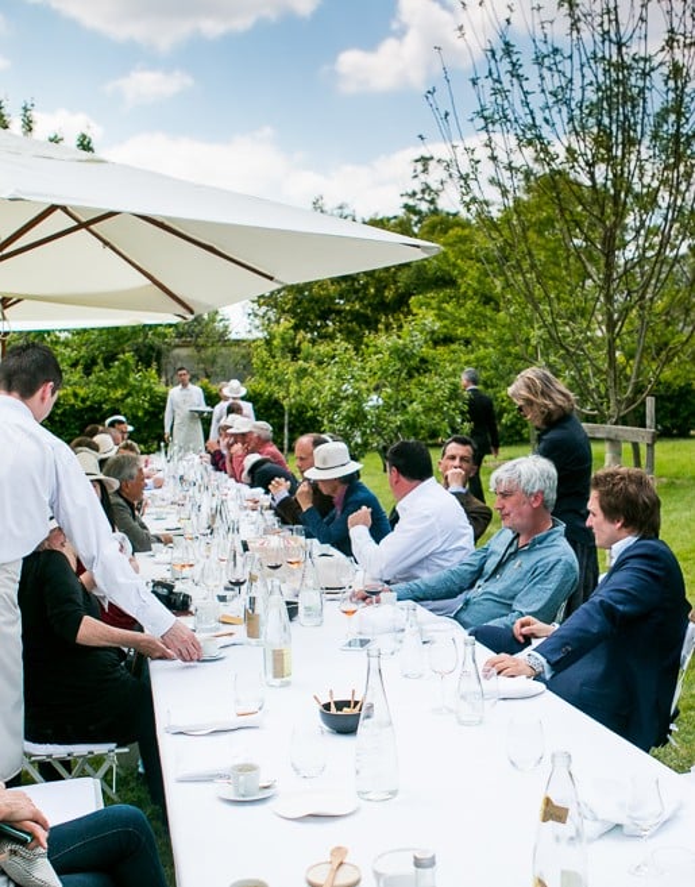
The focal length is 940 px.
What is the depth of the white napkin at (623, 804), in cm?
193.4
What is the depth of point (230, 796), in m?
2.105
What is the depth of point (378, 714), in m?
2.104
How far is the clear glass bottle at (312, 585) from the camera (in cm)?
372.3
